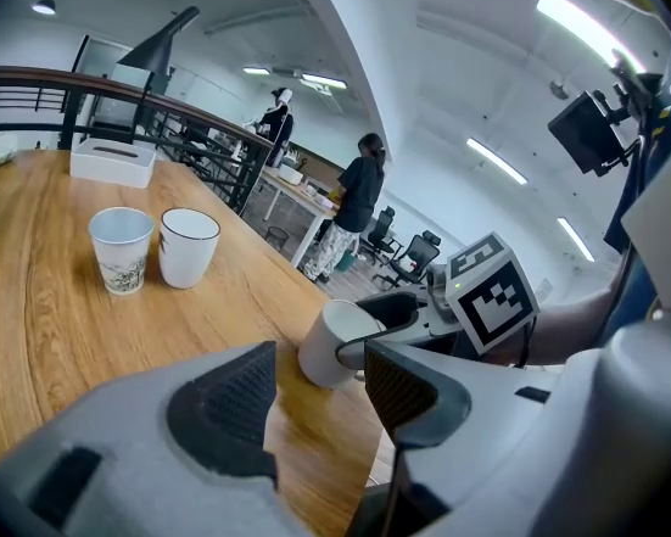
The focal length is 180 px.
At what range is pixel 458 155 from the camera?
3.292 meters

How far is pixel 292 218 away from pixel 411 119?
325.8cm

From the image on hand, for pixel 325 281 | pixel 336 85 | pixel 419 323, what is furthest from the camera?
pixel 336 85

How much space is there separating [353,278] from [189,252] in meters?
2.501

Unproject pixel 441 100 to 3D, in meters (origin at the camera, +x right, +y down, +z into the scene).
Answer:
(1.938, -2.856, 2.239)

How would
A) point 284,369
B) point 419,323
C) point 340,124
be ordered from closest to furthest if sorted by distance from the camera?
point 419,323
point 284,369
point 340,124

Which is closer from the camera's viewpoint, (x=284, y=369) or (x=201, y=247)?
(x=201, y=247)

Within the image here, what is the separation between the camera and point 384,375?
3.10 inches

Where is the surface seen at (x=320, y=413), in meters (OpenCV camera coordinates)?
(-0.014, 0.182, 0.199)

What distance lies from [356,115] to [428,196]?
2.796 meters

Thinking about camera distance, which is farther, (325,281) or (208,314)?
(325,281)

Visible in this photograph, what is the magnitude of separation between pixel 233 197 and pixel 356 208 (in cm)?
112.1

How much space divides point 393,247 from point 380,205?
1094mm

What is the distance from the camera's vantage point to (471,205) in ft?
11.415

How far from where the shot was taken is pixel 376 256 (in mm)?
3940

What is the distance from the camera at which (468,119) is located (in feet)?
7.496

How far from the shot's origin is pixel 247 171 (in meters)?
1.324

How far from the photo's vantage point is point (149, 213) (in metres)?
0.255

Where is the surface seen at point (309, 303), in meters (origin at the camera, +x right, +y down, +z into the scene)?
(-0.051, 0.072, 0.365)

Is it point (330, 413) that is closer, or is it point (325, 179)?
point (330, 413)

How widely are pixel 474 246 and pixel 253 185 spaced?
1589 millimetres

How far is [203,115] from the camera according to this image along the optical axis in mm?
661

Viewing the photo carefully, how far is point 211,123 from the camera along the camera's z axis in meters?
0.730
